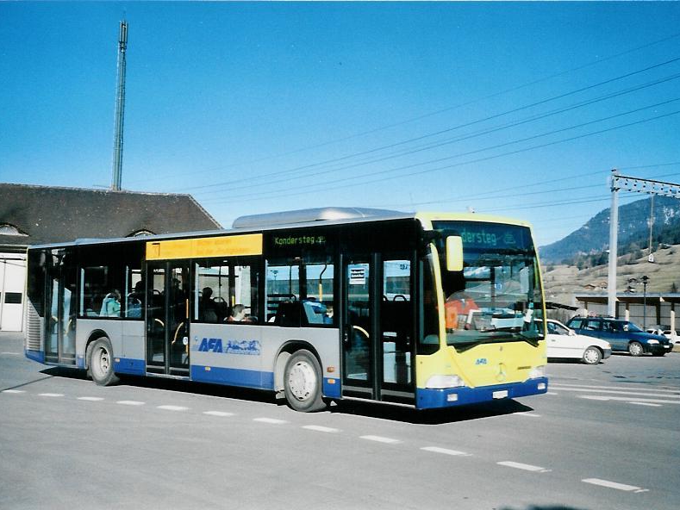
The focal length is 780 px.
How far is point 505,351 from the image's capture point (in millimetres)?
11842

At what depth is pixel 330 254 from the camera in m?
12.7

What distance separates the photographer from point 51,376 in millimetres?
20082

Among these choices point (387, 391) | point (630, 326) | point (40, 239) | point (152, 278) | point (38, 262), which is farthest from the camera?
point (40, 239)

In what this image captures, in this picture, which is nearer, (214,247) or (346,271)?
(346,271)

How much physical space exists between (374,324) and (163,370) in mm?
6054

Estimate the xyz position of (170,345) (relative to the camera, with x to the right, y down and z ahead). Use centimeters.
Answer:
(-344, 183, 1589)

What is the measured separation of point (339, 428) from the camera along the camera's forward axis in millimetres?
11398

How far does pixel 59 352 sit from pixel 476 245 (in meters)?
11.6

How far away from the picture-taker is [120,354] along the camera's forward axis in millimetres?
17112

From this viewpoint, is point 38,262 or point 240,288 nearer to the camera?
point 240,288

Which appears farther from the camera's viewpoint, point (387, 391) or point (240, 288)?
point (240, 288)

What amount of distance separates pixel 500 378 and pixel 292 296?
378 centimetres

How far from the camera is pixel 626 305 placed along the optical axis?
7280cm

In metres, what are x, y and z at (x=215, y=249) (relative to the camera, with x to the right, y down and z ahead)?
(-2.38, -0.11, 15.00)

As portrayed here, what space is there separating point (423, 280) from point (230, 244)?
188 inches

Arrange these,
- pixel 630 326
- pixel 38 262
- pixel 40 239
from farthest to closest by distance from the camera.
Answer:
1. pixel 40 239
2. pixel 630 326
3. pixel 38 262

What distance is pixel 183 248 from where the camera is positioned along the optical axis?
15.8 meters

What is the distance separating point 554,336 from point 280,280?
1749 cm

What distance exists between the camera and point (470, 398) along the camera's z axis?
37.1 feet

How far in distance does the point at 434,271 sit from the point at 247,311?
438 centimetres

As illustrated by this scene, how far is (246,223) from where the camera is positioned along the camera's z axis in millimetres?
15024

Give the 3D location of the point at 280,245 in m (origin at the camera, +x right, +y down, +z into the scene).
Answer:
(-1.03, -0.17, 13.63)
